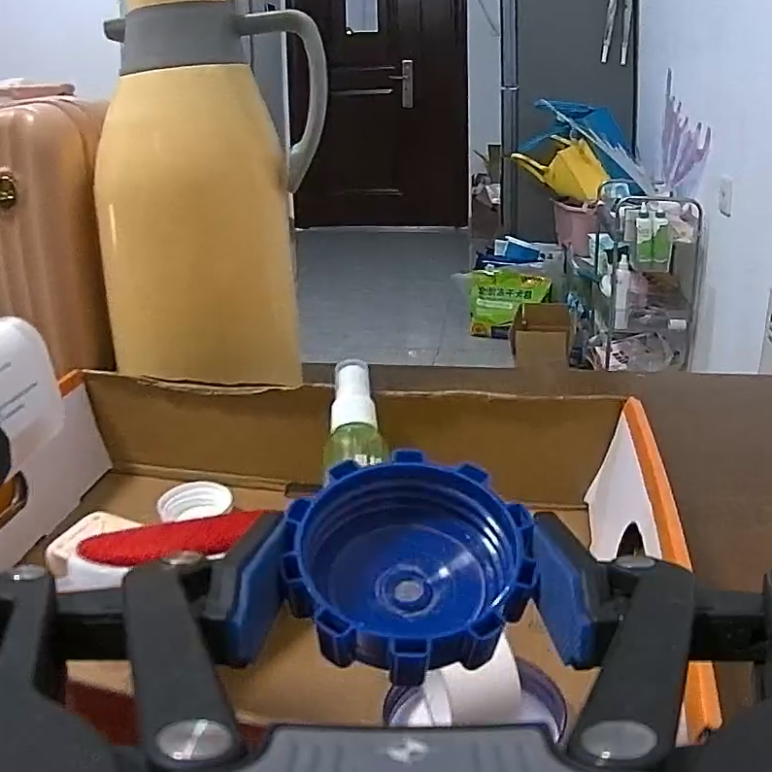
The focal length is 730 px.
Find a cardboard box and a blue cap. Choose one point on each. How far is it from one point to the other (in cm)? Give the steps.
Cardboard box: pixel (540, 338), depth ≈ 213.1 cm
Blue cap: pixel (410, 566), depth ≈ 13.8 cm
Gap in the image plane ≈ 39.8 cm
Depth gap = 213.1 − 13.8 = 199.3 cm
Straight-line distance = √(gap in the image plane² + depth gap²) = √(39.8² + 199.3²) = 203.2 cm
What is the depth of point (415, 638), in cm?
11.5
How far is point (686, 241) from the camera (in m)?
1.88
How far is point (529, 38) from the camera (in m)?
2.71
